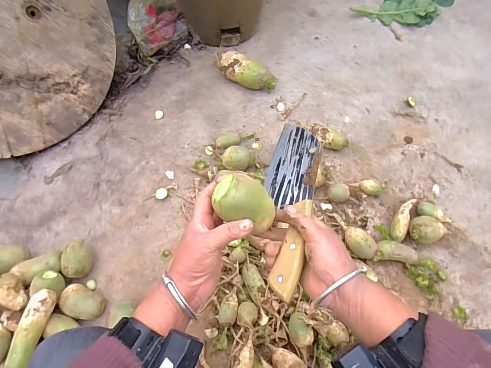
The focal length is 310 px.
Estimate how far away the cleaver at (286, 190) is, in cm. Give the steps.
Endpoints: (301, 127), (275, 292)
True span ~ 22.4 cm
Span in the image = sqrt((301 - 275)**2 + (292 - 127)**2) = 167 px
Depth = focal length * true span / span in the image = 310 * 22.4 / 167 = 41.6 cm
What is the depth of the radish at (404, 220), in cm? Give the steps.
Endpoints: (412, 198), (398, 242)
True span ~ 12.2 cm
Span in the image = sqrt((412 - 398)**2 + (242 - 198)**2) = 46 px
Depth = focal length * true span / span in the image = 310 * 12.2 / 46 = 82.2 cm
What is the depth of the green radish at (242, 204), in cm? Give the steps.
Endpoints: (213, 190), (275, 215)
True span ~ 7.7 cm
Span in the image = sqrt((275 - 213)**2 + (215 - 190)**2) = 67 px
Depth = focal length * true span / span in the image = 310 * 7.7 / 67 = 35.6 cm
